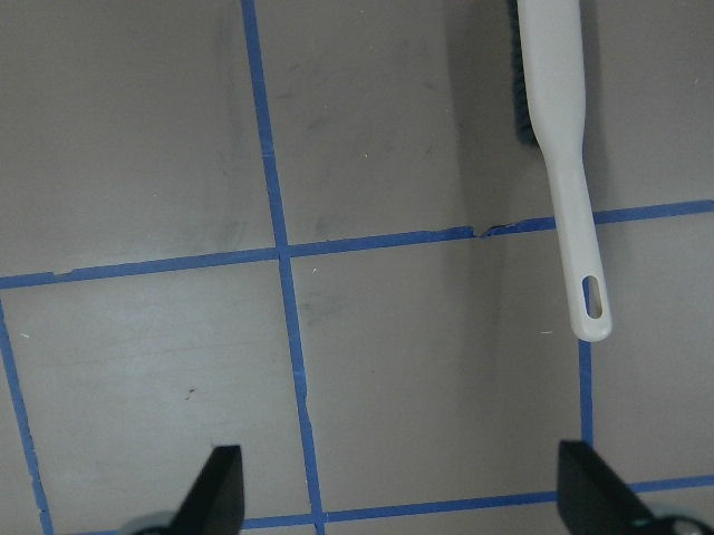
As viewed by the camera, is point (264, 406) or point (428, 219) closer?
point (428, 219)

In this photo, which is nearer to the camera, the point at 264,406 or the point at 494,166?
the point at 494,166

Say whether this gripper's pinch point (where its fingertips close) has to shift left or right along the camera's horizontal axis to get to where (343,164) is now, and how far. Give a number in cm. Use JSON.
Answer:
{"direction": "left", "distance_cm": 2.7}

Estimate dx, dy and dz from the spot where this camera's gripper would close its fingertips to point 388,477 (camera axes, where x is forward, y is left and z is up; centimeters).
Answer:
(29.1, -1.1, -12.7)

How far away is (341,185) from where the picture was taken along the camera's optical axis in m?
0.408

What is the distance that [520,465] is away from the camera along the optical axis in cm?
44.7

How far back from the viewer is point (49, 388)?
1.443ft

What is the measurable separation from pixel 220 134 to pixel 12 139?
6.49 inches

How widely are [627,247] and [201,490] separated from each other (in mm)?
391

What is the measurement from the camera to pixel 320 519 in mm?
458

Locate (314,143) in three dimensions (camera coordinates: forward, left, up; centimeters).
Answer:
(40.3, 3.9, 9.5)

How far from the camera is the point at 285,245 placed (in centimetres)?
41.7

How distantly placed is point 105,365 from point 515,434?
35.5 centimetres

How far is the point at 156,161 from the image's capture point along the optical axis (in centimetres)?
40.6

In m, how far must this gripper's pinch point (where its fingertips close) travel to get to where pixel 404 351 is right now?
0.273

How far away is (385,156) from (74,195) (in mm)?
250

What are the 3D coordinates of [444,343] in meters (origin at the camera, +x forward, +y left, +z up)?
(0.429, -0.067, -0.066)

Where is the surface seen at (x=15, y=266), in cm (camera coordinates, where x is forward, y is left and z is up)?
(42.2, 28.6, -0.2)

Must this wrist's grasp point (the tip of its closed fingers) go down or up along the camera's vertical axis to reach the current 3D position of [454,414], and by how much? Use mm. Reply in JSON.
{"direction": "down", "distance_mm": 68}

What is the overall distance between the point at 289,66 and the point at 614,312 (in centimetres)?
32.6

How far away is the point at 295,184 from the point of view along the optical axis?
408mm

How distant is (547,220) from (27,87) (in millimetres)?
420

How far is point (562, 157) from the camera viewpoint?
34.3 cm

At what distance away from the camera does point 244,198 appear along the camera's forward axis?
1.347 feet
